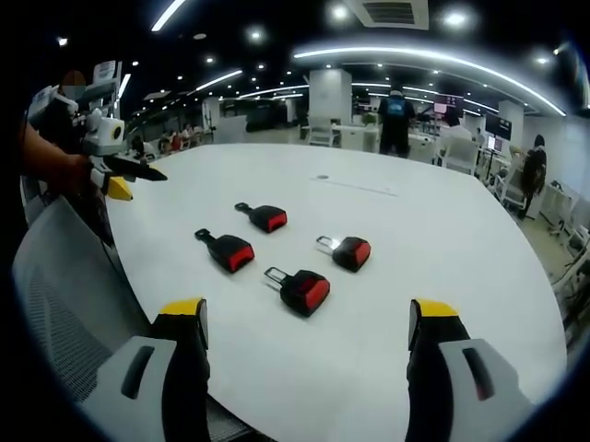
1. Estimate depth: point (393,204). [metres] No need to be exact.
roughly 0.49 metres
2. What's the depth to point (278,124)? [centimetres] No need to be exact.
roughly 571 centimetres
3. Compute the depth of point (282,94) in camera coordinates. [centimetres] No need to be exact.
roughly 522 centimetres
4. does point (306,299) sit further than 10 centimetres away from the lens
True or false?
true
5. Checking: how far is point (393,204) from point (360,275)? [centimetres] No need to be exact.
roughly 30 centimetres
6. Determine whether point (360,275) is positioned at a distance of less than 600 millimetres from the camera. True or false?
true
